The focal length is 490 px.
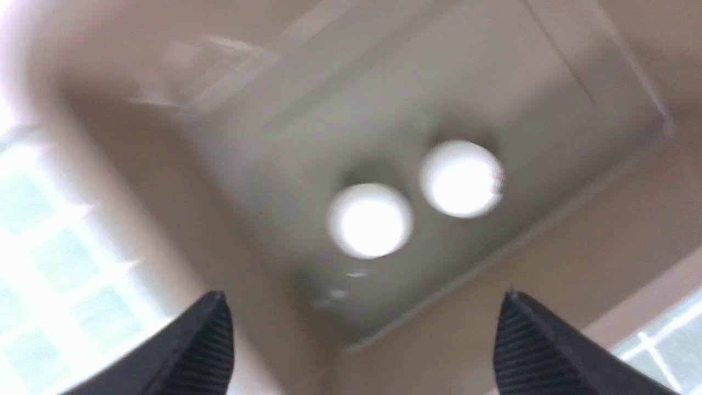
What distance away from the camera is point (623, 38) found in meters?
0.275

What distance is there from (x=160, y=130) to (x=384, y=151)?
115mm

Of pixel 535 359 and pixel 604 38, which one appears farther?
pixel 604 38

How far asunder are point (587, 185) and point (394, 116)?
116 millimetres

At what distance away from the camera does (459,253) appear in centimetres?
27.7

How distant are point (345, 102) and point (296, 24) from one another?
0.155 feet

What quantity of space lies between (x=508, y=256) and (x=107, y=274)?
0.706 feet

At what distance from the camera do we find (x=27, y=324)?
0.255 metres

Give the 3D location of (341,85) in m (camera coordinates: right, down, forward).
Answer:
(-0.007, -0.063, 0.266)

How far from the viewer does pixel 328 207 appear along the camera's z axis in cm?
26.9

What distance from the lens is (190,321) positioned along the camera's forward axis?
9.8cm

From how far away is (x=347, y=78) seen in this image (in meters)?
0.267

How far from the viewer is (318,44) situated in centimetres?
26.3

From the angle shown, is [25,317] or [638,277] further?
[25,317]

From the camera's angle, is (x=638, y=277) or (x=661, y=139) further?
(x=661, y=139)

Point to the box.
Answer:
[164,181]

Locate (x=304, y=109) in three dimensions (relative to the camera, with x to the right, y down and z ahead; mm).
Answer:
(-26, -50, 263)

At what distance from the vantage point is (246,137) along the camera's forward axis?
26.0 centimetres
